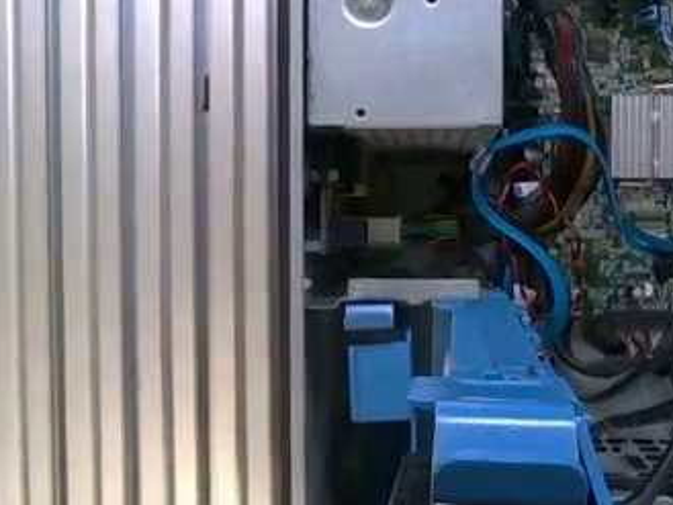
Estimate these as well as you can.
Is point (19, 397) further away from the camera than point (671, 326)? yes
I'd like to know the distance between point (29, 74) and point (671, 326). It comes to 0.352 meters.
Roughly how far is point (250, 401) from point (178, 334) in the actual scene? Best guess: 0.052 meters.
How far does point (250, 401) lie from the point of view of this shot? I'd say 0.435 meters.
How far away does point (185, 289) sit from the point where this was shot? Depth: 0.435 meters.
What's the distance from my viewpoint to point (29, 74)? Estimated at 0.437 meters.
how much behind point (348, 166) is point (178, 334) About 0.138 meters further away.
need distance point (19, 397) to point (185, 289) ~0.106 meters
